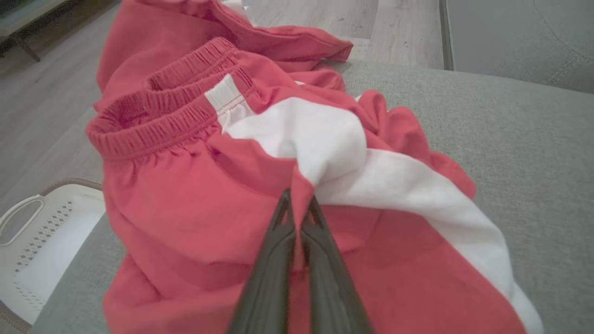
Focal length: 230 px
distance from the point at (525, 127) to the elastic waistband located at (153, 130) is roughly 29.9 centimeters
Looking through the camera, the elastic waistband located at (153, 130) is about 15.4 centimeters away.
The point at (525, 127) lies at roughly 18.8 centimeters from the camera.
The depth of the point at (229, 74) is 17.0 centimeters.
The z-distance from the camera to the point at (194, 57) is 18.4 centimeters.
The z-distance from the camera to the point at (195, 90) is 17.4 centimeters.
The distance between the lens and the point at (440, 85) is 23.3 centimeters.
The point at (210, 141) lies at roughly 15.2 centimeters from the camera.
